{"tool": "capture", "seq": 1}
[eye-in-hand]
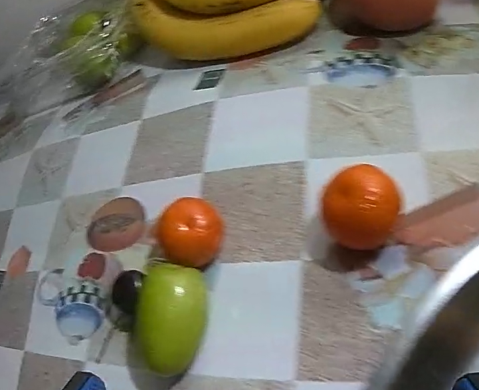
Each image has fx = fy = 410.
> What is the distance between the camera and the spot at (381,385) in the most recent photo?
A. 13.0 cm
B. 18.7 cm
A. 13.0 cm
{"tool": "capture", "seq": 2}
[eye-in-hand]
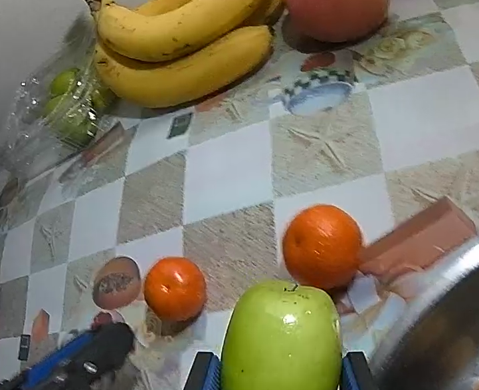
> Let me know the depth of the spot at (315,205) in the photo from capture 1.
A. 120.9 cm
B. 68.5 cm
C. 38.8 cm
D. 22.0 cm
D. 22.0 cm
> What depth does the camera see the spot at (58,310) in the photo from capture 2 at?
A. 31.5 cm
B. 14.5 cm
A. 31.5 cm
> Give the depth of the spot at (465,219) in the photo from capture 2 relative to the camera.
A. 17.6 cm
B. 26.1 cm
A. 17.6 cm
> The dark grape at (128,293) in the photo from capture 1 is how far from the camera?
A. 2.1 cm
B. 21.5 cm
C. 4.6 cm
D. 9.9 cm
B. 21.5 cm
